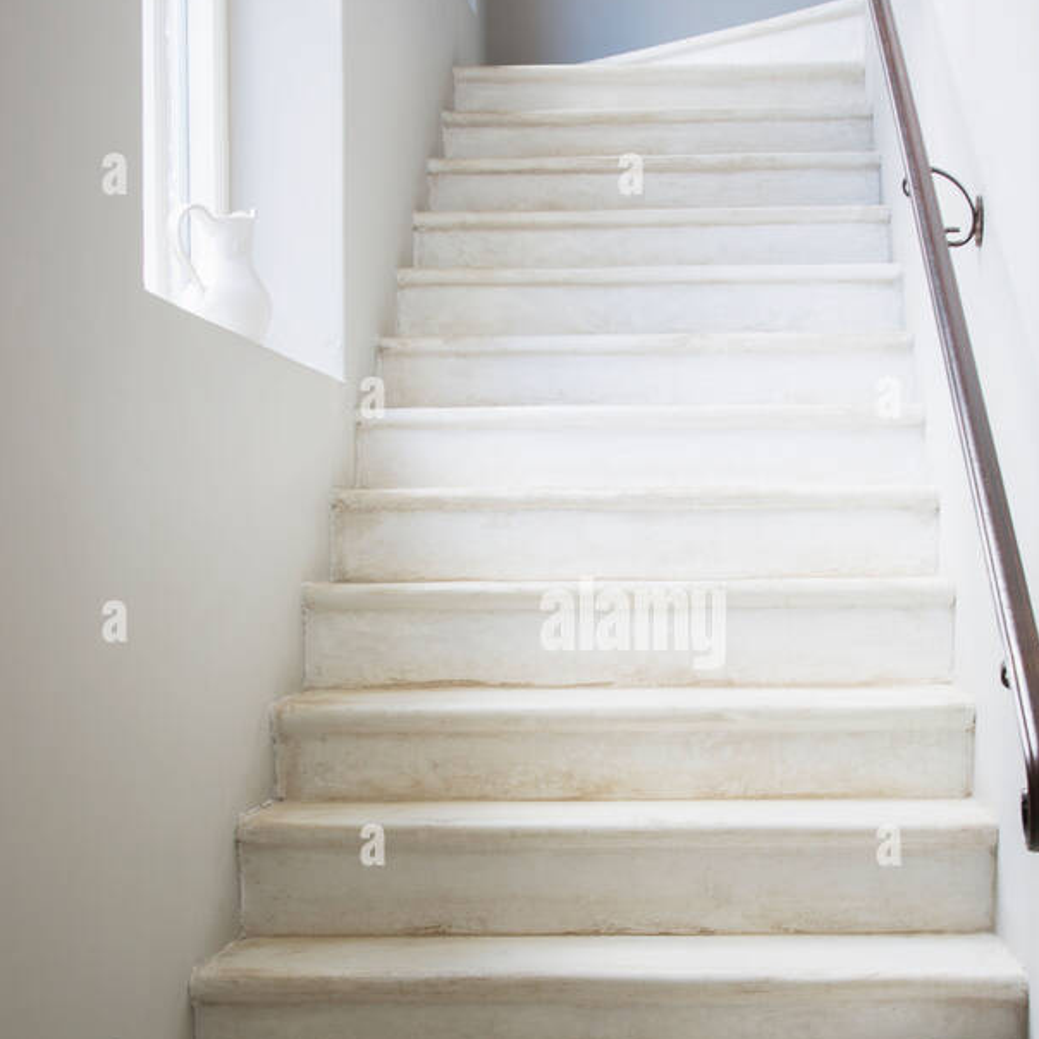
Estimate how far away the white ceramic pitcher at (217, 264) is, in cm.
287.7
